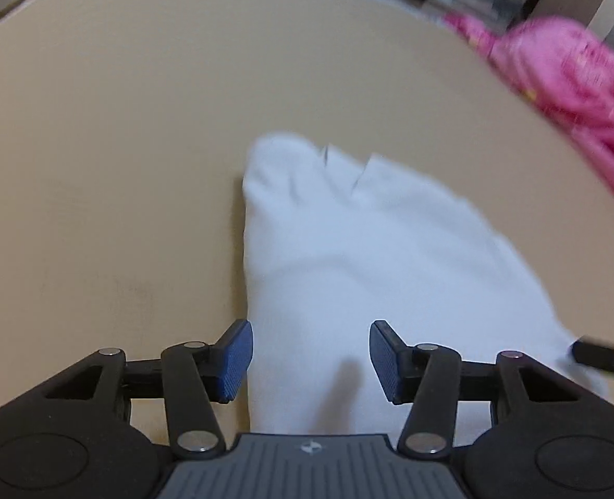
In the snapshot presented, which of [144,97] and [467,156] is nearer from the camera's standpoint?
[144,97]

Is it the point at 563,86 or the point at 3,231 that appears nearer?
the point at 3,231

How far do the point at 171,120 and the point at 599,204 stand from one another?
89.3 cm

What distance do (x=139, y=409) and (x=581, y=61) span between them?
57.46 inches

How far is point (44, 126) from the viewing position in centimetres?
30.9

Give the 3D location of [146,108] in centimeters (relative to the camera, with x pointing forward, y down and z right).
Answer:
(37.4, -14.9, -17.4)

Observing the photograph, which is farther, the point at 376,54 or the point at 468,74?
the point at 468,74

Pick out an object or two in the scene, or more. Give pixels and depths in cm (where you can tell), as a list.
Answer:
- pink quilt (601, 106): 88.0 cm
- small white garment (366, 262)

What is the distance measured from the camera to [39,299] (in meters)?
0.216

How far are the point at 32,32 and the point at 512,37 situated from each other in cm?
147.4

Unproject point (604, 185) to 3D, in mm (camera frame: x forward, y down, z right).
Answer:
(836, -166, 821)

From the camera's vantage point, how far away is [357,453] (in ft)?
0.204

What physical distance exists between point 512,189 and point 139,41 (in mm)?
607

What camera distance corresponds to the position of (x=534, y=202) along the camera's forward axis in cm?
55.2

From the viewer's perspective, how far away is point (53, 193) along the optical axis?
0.883ft

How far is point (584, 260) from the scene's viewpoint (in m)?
0.500

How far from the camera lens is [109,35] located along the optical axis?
458 millimetres

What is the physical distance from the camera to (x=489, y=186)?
517 millimetres
